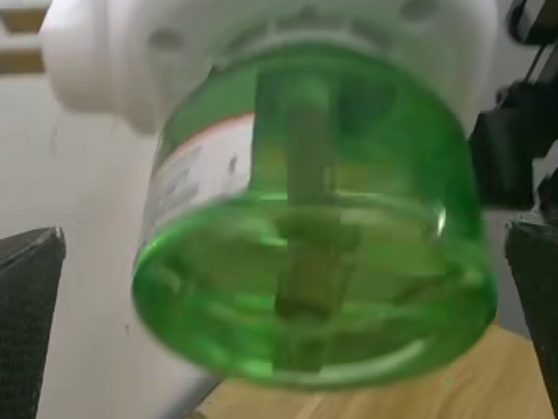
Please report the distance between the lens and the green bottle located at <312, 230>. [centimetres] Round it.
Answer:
8 centimetres
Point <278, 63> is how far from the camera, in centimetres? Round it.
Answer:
8 centimetres
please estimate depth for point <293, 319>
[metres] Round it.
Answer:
0.09 metres
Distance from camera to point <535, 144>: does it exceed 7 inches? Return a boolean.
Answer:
false
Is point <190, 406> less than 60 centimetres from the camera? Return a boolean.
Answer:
true
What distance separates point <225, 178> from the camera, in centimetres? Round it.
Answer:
8 centimetres
